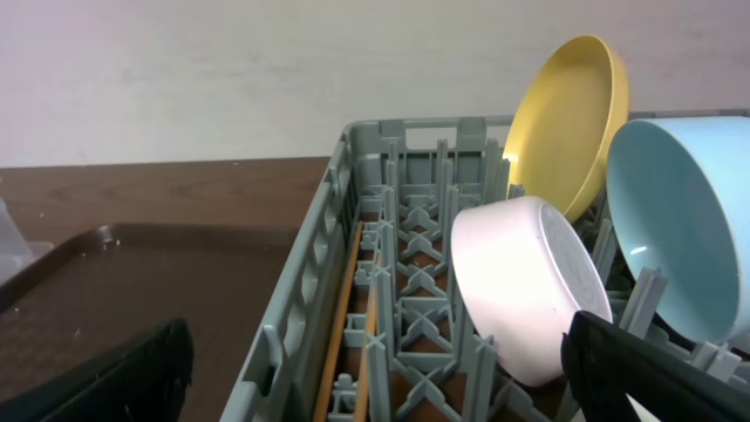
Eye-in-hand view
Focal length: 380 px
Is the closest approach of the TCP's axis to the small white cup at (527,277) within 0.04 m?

no

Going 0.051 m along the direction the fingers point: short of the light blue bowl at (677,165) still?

yes

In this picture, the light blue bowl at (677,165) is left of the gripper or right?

right

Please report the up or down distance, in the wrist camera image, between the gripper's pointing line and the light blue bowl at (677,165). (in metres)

0.014 m up

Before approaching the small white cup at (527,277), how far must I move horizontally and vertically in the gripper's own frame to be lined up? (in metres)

0.081 m right and 0.043 m down

